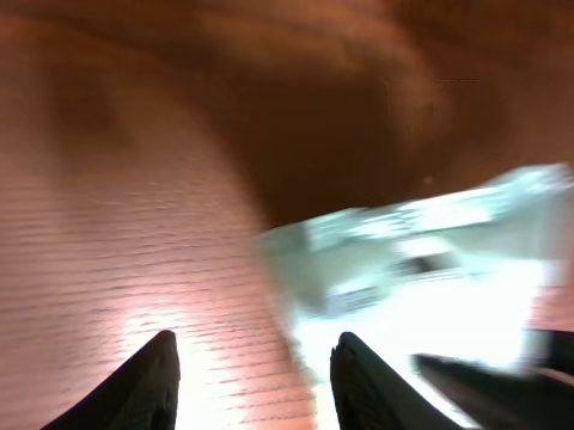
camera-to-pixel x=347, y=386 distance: 8 cm
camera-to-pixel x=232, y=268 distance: 17 cm
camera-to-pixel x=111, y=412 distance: 6 cm
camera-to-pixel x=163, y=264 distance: 16 cm
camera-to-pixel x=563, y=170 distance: 24 cm
